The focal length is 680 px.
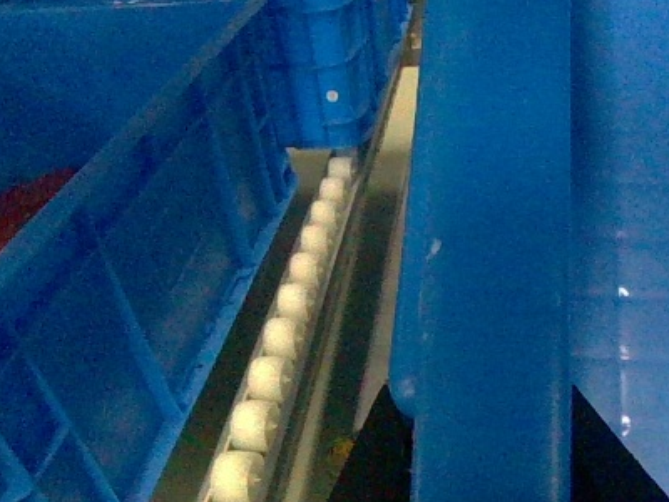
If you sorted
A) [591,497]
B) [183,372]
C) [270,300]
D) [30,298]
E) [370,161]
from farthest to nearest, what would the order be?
[370,161]
[270,300]
[183,372]
[30,298]
[591,497]

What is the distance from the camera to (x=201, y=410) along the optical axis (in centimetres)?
47.6

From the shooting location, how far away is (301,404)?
0.440 m

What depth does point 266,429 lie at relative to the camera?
40.4 centimetres

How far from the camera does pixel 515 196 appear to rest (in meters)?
0.074

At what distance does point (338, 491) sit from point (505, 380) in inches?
0.81

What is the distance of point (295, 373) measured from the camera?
0.445m

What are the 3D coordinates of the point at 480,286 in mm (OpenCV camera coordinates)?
(16, 4, 72)

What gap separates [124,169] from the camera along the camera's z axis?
0.344 m

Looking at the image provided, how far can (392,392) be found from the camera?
0.252ft

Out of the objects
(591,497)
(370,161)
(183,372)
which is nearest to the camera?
(591,497)

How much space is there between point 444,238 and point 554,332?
0.051 ft

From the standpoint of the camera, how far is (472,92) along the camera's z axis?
79 mm

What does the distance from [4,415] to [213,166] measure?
217mm

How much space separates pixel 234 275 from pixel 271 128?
0.408 ft

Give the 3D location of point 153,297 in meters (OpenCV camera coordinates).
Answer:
(-0.096, 0.025, 0.379)

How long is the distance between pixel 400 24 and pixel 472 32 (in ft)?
2.645

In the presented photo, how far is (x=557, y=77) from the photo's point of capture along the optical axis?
3.10 inches

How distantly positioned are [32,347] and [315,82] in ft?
1.238

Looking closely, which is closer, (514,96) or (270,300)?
(514,96)

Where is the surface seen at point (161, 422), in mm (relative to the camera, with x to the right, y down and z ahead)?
(-94, 95, 388)

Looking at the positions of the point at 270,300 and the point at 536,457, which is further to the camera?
the point at 270,300

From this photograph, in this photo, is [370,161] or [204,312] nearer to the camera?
[204,312]
